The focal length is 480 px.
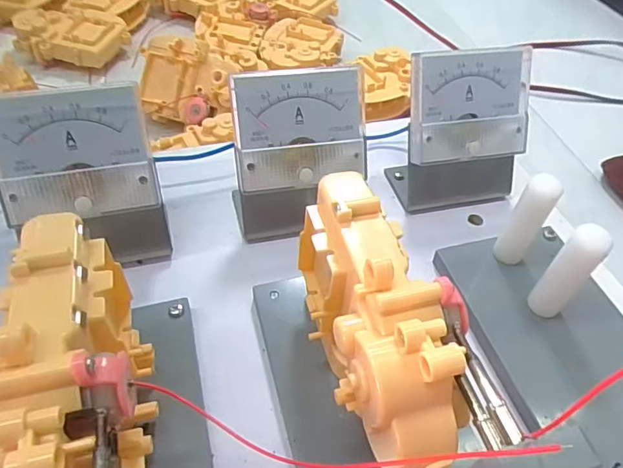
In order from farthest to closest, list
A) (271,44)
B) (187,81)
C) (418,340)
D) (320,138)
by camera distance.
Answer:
(271,44) → (187,81) → (320,138) → (418,340)

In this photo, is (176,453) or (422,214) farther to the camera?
(422,214)

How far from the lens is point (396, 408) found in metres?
0.13

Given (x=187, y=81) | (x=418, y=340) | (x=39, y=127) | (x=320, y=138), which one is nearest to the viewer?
(x=418, y=340)

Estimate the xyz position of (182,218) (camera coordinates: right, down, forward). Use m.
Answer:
(-0.070, -0.008, 0.262)

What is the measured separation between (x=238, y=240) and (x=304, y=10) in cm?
35.6

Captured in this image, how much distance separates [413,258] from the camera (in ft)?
0.83

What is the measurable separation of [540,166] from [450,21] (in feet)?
0.82

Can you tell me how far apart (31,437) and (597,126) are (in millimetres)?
507

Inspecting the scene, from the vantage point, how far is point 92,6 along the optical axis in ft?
1.60

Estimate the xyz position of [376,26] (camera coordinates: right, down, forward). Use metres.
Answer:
(0.075, -0.239, 0.556)

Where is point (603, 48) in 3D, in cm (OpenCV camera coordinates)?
(32.7, -20.8, 54.2)

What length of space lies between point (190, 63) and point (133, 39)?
14.8 centimetres

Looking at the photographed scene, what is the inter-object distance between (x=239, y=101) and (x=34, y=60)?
13.40 inches

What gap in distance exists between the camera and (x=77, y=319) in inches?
5.36

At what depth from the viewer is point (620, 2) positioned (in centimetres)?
61.6

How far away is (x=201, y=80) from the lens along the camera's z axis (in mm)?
400

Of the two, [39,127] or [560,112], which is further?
[560,112]

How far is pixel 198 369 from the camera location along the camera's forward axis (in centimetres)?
20.6

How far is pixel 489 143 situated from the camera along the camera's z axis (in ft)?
0.85

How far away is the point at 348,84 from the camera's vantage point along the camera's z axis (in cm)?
23.4

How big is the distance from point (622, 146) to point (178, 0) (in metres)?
0.47
